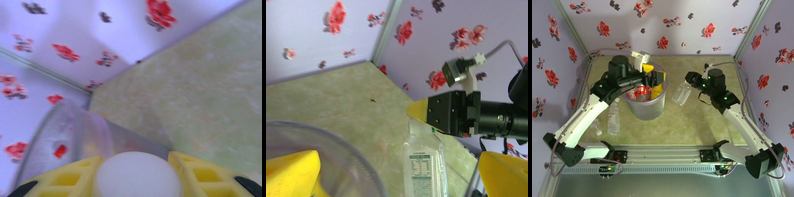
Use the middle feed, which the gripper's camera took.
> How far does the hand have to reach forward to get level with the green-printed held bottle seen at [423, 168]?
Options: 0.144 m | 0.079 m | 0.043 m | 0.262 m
0.079 m
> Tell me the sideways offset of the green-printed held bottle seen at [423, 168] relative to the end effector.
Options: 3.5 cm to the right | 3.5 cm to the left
3.5 cm to the right
